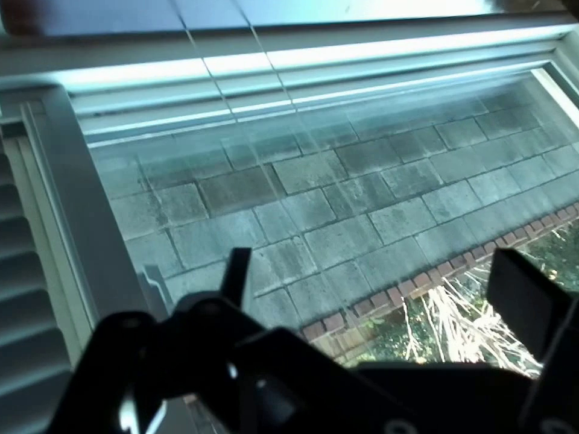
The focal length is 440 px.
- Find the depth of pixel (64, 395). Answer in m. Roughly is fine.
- roughly 0.08 meters
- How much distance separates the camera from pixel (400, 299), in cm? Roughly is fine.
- roughly 208 centimeters
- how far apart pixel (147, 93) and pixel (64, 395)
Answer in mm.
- roughly 351 millimeters
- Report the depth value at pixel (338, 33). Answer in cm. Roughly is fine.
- roughly 46 centimeters
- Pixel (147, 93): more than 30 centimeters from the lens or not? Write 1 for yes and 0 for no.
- 1
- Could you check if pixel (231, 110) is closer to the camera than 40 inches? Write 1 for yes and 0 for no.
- 1
